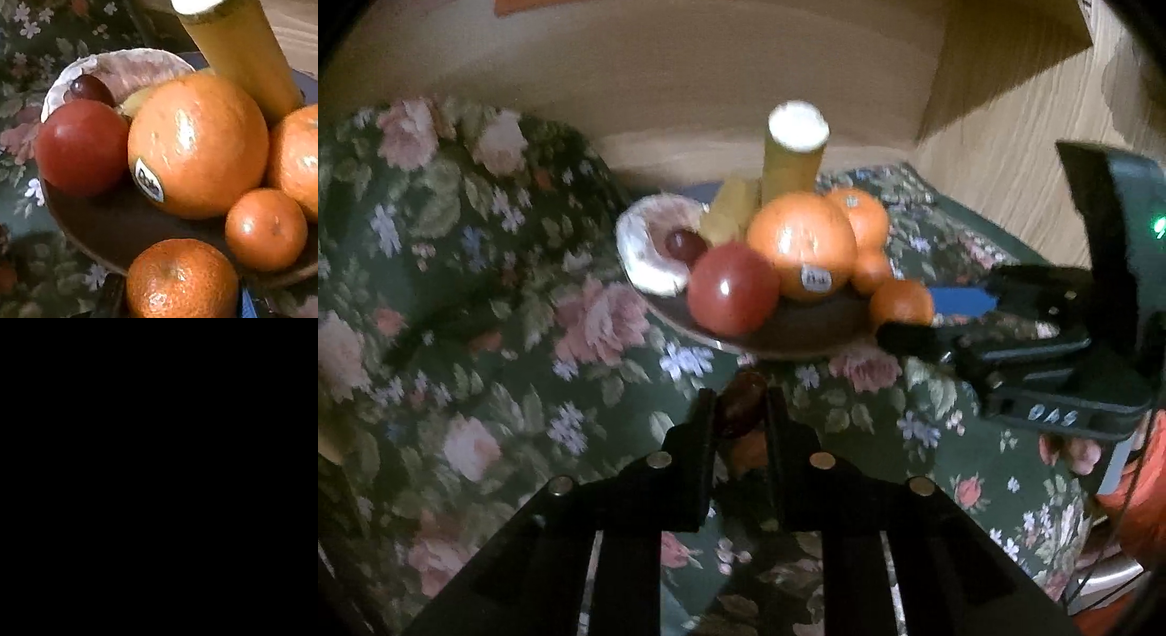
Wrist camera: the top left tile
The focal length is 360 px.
gripper opening for the small mandarin seen at 266,229 ... 1.3in
closest to lens, the dark brown plate seen at 131,235 or the tall yellow cut stalk seen at 236,39 ... the tall yellow cut stalk
depth of the small mandarin seen at 266,229 ... 5.3in
the pale shell dish seen at 142,68 distance to camera ... 8.9in
3D distance between the small mandarin seen at 266,229 and the dark brown plate seen at 131,235 ... 2.6in
